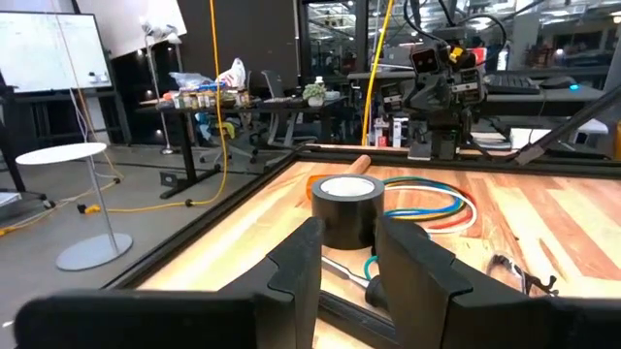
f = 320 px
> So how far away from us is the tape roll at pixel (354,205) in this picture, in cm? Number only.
40.3
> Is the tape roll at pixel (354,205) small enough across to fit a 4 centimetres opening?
no
